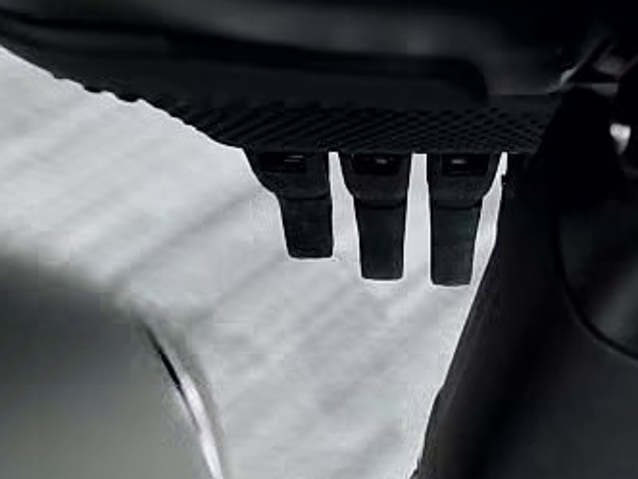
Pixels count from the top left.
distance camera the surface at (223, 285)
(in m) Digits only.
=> 0.583
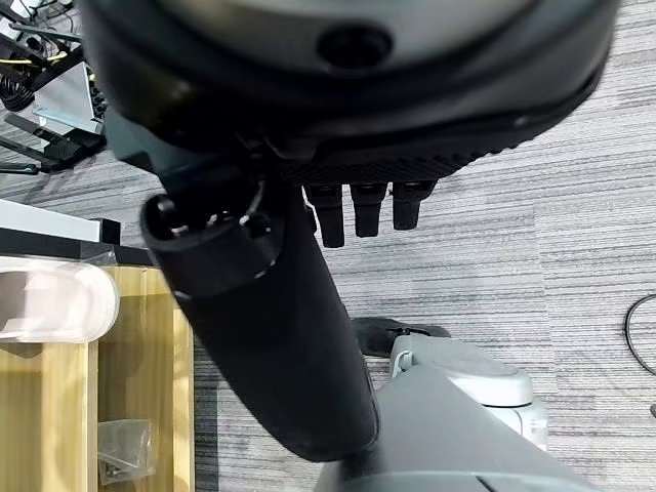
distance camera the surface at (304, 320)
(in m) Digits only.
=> 0.064
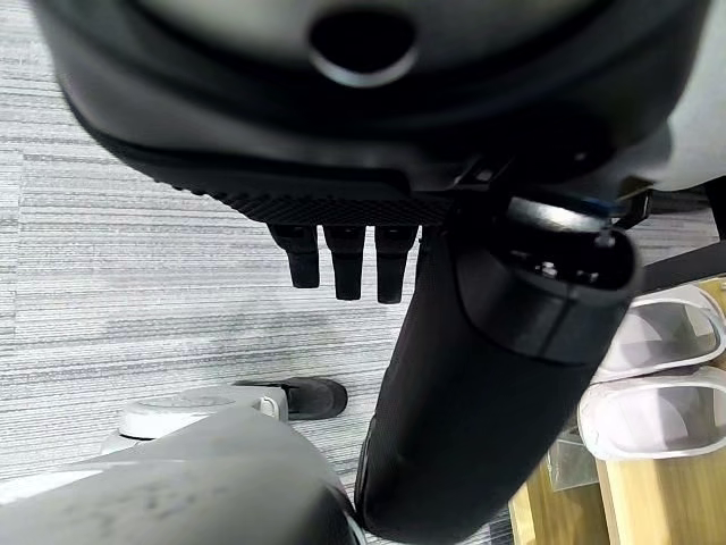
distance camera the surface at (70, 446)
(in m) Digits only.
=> 0.465
